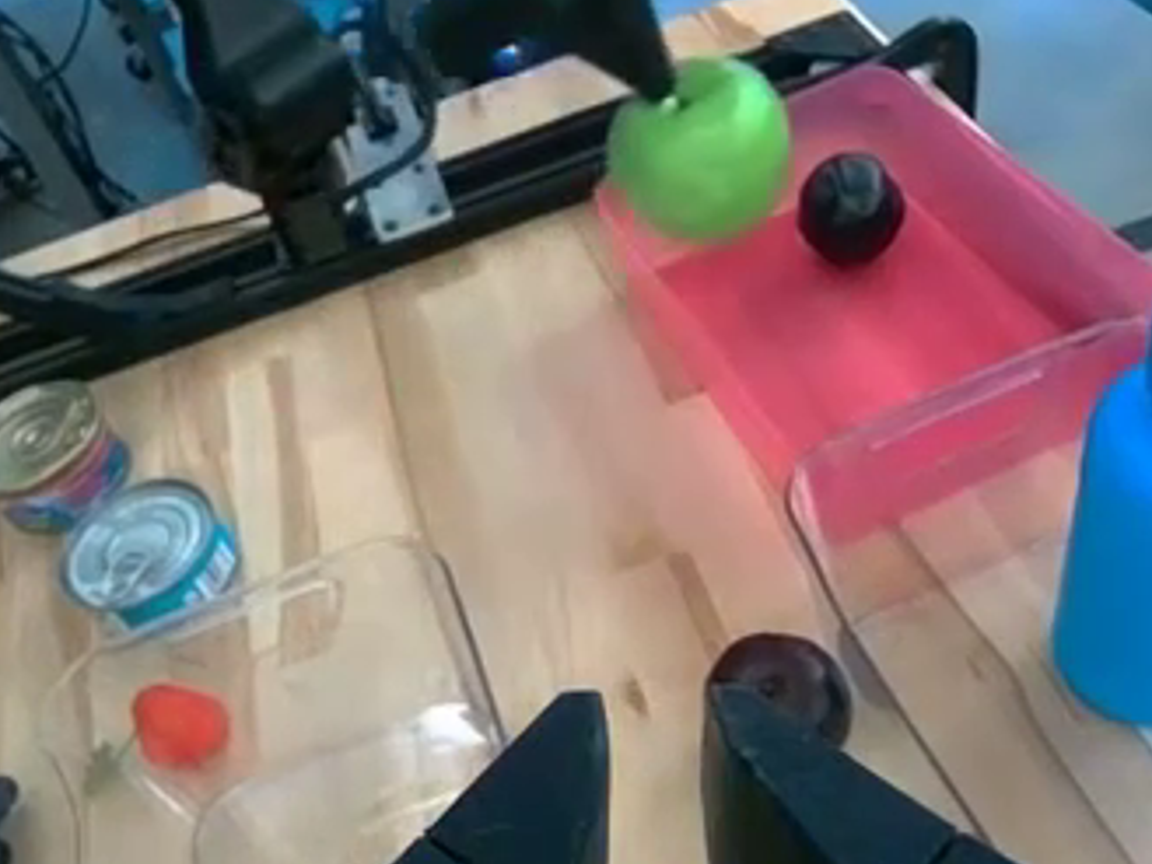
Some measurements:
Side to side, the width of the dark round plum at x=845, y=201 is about 5.9 centimeters.
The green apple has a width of 8.0 centimeters.
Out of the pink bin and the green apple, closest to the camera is the green apple.
